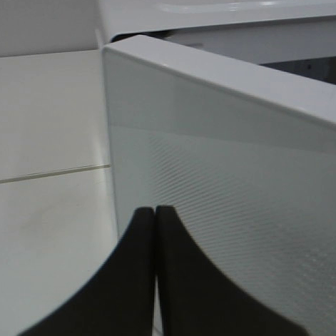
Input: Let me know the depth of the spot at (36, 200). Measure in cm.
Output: Around 50.5 cm
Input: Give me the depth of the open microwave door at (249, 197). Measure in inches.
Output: Around 7.0 in
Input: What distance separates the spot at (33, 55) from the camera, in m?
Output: Around 1.058 m
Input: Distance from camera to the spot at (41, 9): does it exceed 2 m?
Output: No
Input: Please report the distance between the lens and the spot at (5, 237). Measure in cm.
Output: Around 44.5 cm
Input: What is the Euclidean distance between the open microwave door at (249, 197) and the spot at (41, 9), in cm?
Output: Around 99.8 cm
